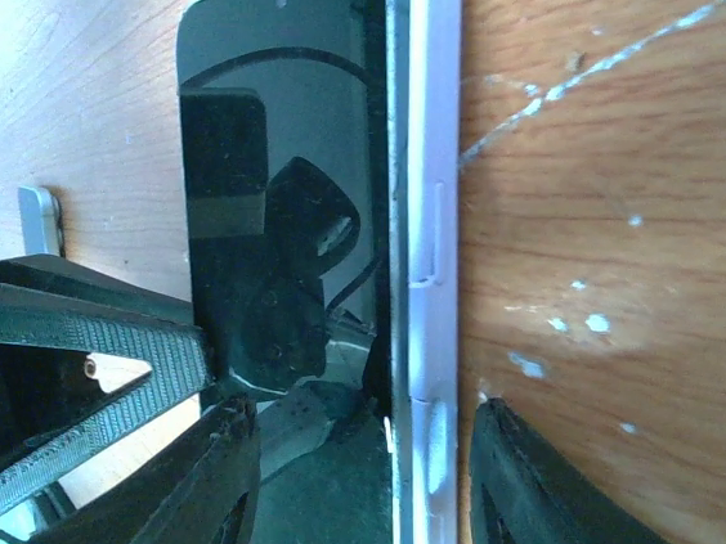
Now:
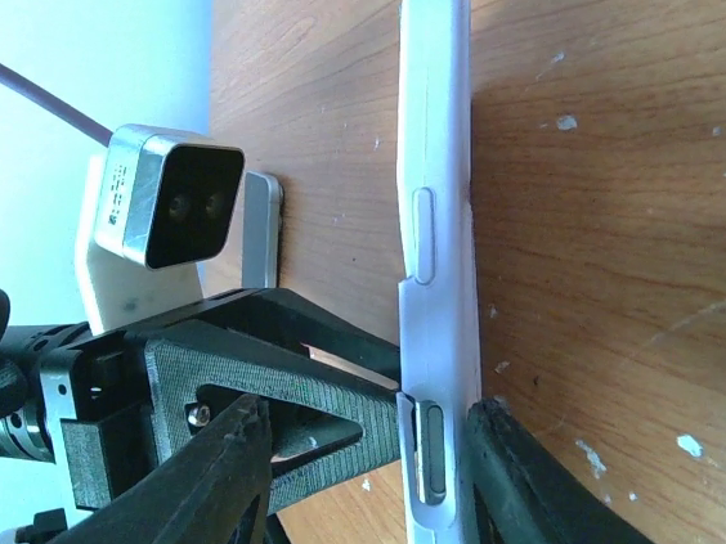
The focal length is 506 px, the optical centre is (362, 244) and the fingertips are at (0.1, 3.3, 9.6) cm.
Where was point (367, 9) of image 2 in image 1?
[99, 3]
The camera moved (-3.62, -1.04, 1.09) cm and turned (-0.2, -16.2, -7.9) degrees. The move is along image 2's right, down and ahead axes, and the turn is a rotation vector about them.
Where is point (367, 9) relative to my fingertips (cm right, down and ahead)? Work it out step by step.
In image 1: (99, 3)
Lens distortion: small
With the camera's turn undone = (99, 3) rotated by (0.2, 16.2, 7.9) degrees = (292, 0)
Shift in x = 292 − 367 = -75 px
Pixels from centre = 292 − 362 = -70 px
Depth = (focal length × move right − pixels from centre × move ahead) / shift = (506 × (-3.62) − (-70) × 1.09) / (-75) = (-1831.72 − (-76.3)) / (-75) = -1755.42 / (-75) = 23.4 cm
Right of the camera = (x − centre x) × depth / focal length = (367 − 362) × 23.4 / 506 = 0.2 cm
Down from the camera = (y − centre y) × depth / focal length = (9 − 244) × 23.4 / 506 = -10.9 cm
Offset = (right, down, depth) − fingertips = (0.2, -10.9, 23.4) − (0.1, 3.3, 9.6) = (0.1, -14.2, 13.8) cm
Between the fingers? no
